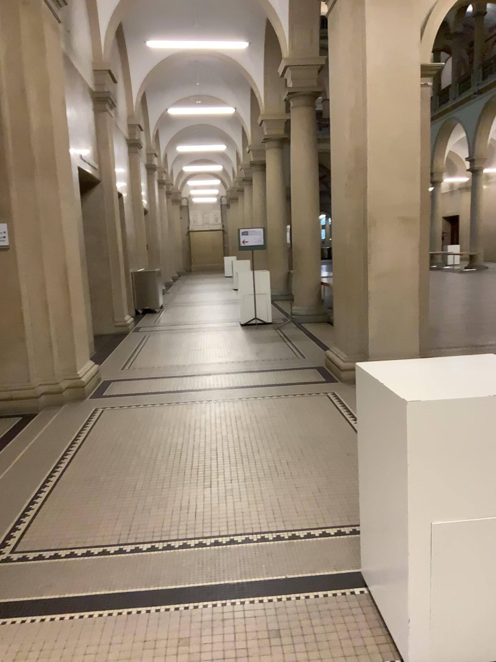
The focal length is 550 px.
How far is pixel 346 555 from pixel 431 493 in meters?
1.03

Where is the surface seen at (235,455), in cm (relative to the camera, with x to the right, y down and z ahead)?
(-10, 91, 398)

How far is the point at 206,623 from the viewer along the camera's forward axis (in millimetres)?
2232

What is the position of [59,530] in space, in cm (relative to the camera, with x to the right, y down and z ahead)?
(-104, 110, 303)

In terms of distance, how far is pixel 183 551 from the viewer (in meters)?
2.77

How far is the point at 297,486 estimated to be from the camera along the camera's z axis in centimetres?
345

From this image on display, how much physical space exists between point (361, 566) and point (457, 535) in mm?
649

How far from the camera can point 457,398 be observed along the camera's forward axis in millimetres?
1787

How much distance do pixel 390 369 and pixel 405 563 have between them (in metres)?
0.70

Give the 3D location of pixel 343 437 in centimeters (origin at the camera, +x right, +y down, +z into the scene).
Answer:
(74, 84, 430)

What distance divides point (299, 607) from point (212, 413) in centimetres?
274

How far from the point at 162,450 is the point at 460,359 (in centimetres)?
252

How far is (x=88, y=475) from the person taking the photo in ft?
12.3

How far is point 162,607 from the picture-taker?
2.34m

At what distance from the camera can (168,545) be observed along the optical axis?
2824 mm

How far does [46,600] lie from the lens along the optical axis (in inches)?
95.8

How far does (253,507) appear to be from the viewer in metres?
3.19
